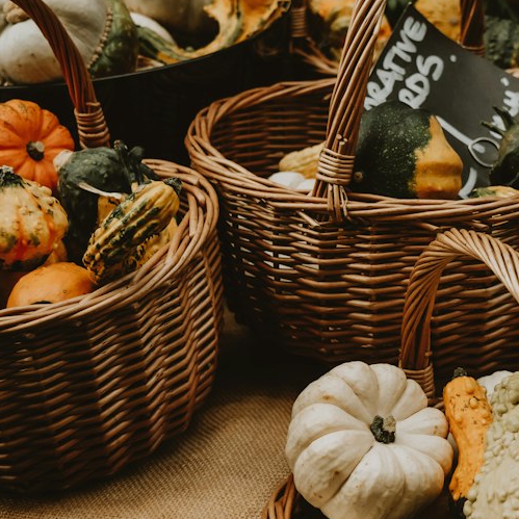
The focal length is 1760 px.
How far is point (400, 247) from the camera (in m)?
1.340
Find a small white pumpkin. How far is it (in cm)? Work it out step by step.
Location: (367, 446)
Opposite edges: (323, 374), (411, 516)
Span in the image = √((411 - 323)² + (516 - 374)²) = 167 px
Physical span ≈ 12.0 cm
Distance from the camera = focal length · physical span / span in the image = 1760 · 12.0 / 167 = 126.5 cm
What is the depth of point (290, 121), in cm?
162.8
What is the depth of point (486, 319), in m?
1.375
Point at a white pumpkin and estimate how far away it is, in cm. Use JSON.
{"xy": [27, 41], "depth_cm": 146.5}
